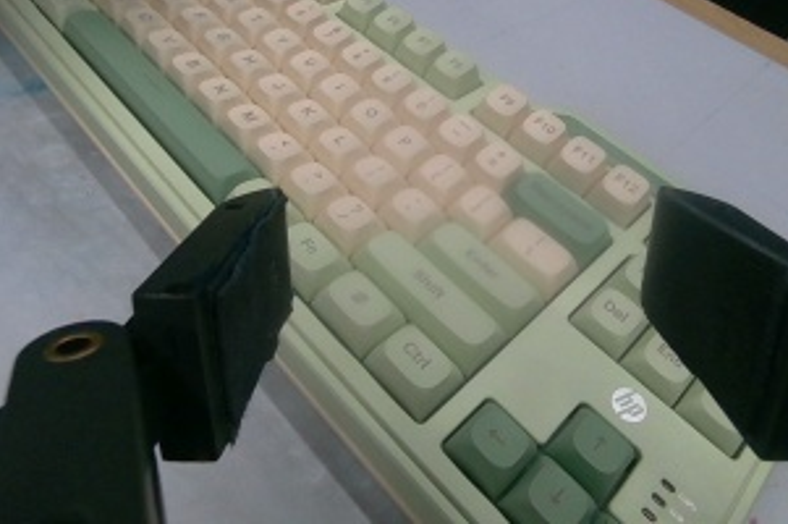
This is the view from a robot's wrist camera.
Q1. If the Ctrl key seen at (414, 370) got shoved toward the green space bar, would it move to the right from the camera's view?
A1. no

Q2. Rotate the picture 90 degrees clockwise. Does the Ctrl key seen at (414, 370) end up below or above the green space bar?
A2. below

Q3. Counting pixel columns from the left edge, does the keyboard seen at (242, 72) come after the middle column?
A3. no

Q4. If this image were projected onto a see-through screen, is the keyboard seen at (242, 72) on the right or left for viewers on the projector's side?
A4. left

